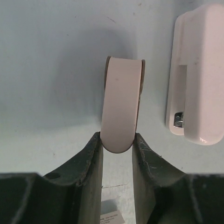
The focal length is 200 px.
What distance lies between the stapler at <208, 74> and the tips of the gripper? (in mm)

78 mm

